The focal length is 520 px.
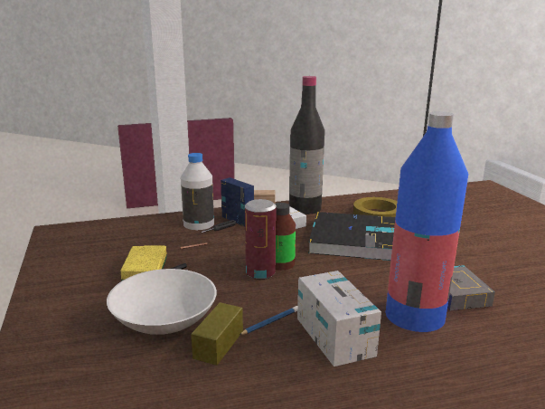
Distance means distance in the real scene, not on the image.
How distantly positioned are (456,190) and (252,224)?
330 millimetres

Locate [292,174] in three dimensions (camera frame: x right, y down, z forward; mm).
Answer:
(44, -68, 1187)

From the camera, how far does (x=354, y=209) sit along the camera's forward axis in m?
1.19

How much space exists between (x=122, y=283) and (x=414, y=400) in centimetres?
45.9

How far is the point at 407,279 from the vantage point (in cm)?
75.6

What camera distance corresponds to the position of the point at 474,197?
4.301 ft

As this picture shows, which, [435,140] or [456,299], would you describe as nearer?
[435,140]

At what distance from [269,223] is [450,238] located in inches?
11.41

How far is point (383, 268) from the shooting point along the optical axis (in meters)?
0.96

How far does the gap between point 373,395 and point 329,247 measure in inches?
15.33

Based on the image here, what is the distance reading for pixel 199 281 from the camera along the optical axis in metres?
0.84

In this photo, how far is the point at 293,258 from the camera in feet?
3.13

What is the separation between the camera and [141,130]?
2.86 m

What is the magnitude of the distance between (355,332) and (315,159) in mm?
542

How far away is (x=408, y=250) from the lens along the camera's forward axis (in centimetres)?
74.1

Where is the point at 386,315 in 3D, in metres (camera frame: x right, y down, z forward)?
(0.176, 0.171, 0.815)

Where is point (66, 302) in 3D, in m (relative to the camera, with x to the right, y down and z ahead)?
(-0.338, 0.161, 0.835)

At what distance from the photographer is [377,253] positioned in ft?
3.25

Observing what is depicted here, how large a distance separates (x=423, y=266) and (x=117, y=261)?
559 millimetres
